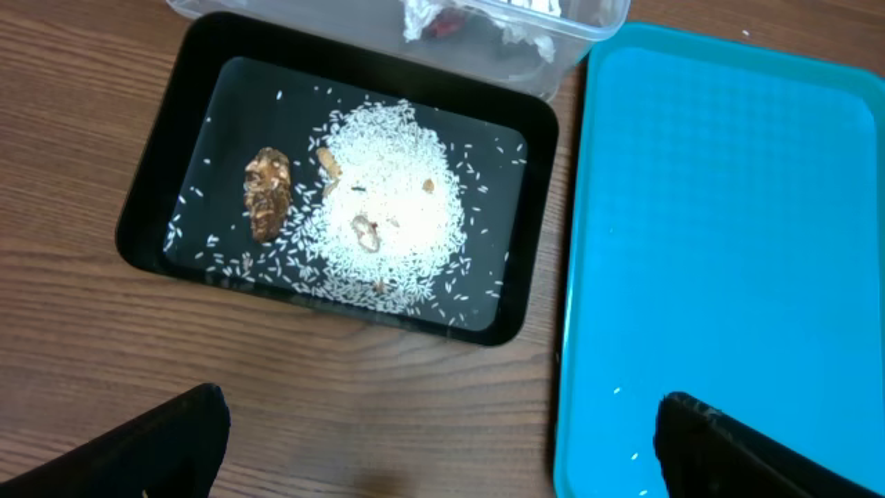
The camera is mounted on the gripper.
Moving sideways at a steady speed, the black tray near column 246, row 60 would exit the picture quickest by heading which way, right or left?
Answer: left
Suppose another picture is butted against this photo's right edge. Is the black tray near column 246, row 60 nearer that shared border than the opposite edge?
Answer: no
